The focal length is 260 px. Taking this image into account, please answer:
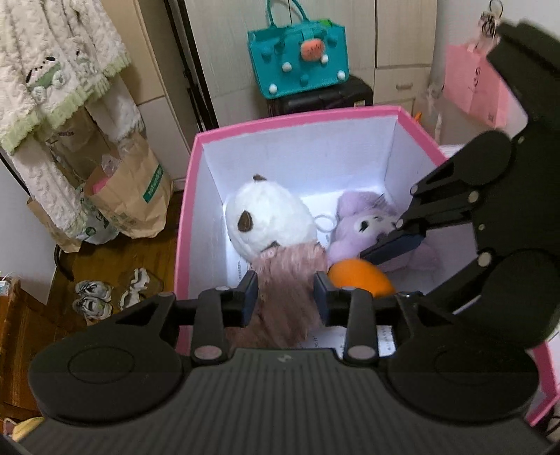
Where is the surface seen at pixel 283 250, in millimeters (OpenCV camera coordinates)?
(1, 26, 202)

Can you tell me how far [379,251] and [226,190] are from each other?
0.175 m

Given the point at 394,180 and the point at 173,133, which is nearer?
the point at 394,180

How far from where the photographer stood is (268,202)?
0.706ft

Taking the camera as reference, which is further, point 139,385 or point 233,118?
point 233,118

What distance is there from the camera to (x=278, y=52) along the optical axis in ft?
2.129

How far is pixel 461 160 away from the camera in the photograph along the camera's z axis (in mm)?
136

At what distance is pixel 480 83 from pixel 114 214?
56.60 inches

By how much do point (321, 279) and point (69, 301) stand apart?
4.564ft

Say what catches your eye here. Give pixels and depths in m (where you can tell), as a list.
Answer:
- blurred pink floral cloth [283, 265]
- pink box [298, 120]: 0.233 m
- paper bag [129, 195]: 0.812 m
- black suitcase [325, 96]: 0.772 m
- teal bag [298, 66]: 0.700 m
- white plush [269, 220]: 0.211 m

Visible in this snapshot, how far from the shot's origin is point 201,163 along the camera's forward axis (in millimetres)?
228

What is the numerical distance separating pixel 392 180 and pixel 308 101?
0.587 meters

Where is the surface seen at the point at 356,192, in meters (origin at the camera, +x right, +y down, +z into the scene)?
(0.079, -0.025, 0.273)

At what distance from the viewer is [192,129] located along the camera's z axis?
1146mm

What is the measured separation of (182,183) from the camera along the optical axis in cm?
125.7

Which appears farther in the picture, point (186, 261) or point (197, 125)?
point (197, 125)

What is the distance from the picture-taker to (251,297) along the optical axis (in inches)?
4.99

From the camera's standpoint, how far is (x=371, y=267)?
183mm
